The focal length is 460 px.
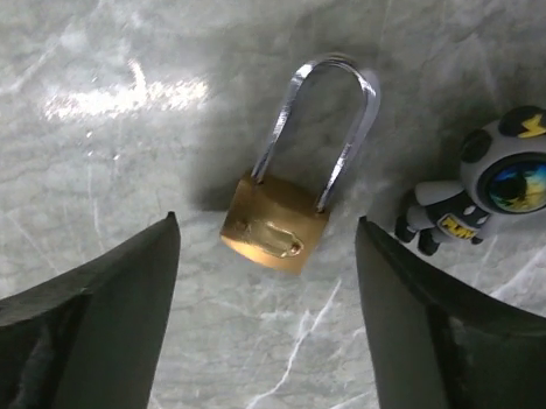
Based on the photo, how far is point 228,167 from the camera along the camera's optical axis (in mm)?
148

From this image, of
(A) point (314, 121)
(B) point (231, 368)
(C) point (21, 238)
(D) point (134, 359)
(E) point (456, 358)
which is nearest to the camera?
(E) point (456, 358)

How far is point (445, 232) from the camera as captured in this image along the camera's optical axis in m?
0.13

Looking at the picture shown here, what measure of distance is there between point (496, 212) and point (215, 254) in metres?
0.10

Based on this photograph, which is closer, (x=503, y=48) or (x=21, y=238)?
(x=503, y=48)

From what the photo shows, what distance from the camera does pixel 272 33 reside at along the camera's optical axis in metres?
0.12

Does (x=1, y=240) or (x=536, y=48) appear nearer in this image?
(x=536, y=48)

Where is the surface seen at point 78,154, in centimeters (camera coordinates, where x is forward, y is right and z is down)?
(15.3, -6.5, -1.7)

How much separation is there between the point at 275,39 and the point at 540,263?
115mm

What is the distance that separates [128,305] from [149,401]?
0.512 ft

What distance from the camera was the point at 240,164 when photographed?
0.15 meters

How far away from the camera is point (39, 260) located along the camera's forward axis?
0.19 metres

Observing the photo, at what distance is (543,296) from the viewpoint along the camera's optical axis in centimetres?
16.2

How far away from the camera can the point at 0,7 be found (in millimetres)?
126

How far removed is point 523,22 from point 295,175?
75 millimetres

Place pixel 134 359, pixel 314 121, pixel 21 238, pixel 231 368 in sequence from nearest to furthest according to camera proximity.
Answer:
pixel 134 359 < pixel 314 121 < pixel 21 238 < pixel 231 368

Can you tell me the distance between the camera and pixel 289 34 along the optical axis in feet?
0.39

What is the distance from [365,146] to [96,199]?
0.315ft

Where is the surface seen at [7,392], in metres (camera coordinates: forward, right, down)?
(0.063, -0.035, 0.025)

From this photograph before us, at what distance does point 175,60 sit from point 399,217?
0.09 metres

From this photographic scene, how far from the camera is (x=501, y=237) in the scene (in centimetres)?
14.9

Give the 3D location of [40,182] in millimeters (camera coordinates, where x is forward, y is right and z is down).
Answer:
(163, -82, -8)

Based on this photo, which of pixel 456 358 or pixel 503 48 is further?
pixel 503 48
